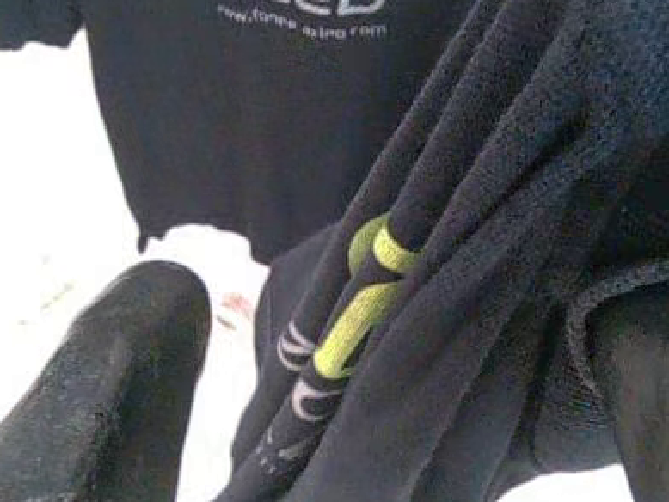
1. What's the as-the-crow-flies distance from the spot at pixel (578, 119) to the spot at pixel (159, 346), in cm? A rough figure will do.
Roughly 5 centimeters.
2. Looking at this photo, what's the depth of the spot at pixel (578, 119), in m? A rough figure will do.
Roughly 0.07 meters.
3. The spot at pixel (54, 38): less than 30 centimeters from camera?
No.
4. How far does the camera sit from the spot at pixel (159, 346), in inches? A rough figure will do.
Roughly 3 inches.
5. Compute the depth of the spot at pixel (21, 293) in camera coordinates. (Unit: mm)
Roughly 880 millimeters.
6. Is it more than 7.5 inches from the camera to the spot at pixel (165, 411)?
No.
